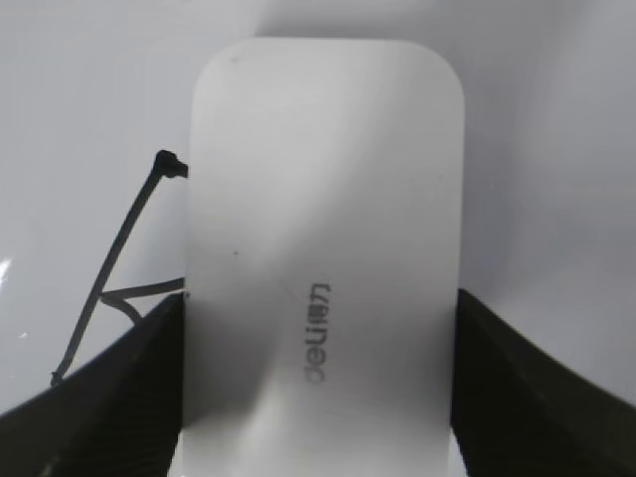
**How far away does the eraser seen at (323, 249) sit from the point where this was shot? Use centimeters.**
about 10.7 cm

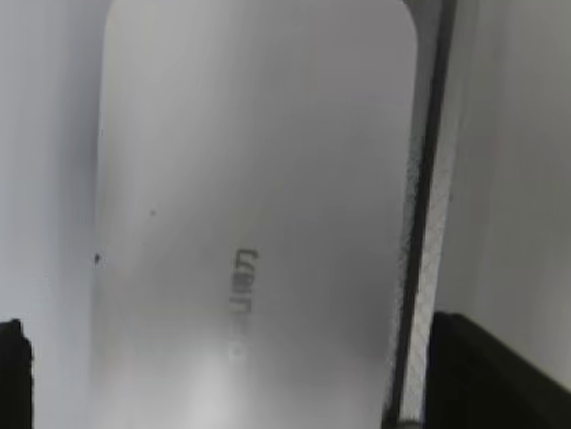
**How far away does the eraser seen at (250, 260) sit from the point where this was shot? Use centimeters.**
about 13.5 cm

